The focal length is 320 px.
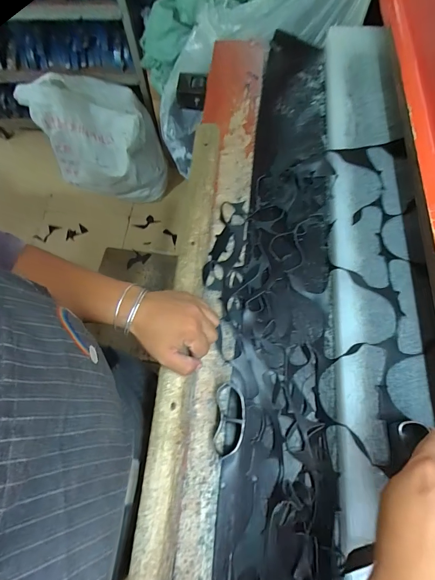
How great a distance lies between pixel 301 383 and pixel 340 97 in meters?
0.52

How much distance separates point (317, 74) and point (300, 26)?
11.5 cm

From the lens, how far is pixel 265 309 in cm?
47.9

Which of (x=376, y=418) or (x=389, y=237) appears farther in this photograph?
(x=389, y=237)

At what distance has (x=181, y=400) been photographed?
400 mm

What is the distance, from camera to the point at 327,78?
0.67 metres

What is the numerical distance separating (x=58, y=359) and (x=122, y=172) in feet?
4.51

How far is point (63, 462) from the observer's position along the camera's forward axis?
220mm

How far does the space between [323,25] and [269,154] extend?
1.170 ft

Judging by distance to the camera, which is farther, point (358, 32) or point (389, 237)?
point (358, 32)

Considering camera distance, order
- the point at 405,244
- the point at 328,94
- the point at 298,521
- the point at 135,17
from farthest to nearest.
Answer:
the point at 135,17 → the point at 328,94 → the point at 405,244 → the point at 298,521

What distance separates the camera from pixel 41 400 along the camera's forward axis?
21.2cm

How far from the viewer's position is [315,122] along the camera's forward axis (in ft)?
2.09

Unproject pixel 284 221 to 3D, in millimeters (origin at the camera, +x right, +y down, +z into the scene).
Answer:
(108, -111, 522)

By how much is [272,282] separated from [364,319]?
0.451ft

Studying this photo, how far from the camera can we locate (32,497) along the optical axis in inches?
7.62

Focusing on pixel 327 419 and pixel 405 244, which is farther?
pixel 405 244

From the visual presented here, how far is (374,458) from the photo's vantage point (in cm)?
37.5

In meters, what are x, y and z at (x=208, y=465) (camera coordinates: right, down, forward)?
(-0.012, 0.216, 0.398)

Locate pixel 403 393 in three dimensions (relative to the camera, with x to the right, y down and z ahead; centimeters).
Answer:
(23.3, 13.0, 40.5)

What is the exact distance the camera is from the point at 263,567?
14.24 inches

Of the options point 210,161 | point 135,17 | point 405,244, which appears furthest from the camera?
point 135,17

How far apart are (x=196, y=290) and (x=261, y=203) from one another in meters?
0.20
